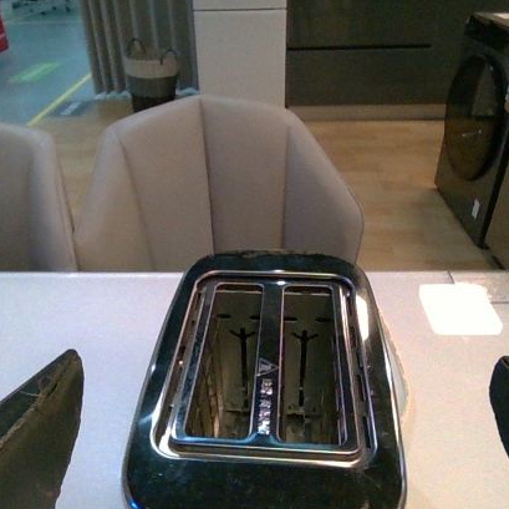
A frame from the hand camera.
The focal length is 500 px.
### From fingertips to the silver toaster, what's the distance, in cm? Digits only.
16.7

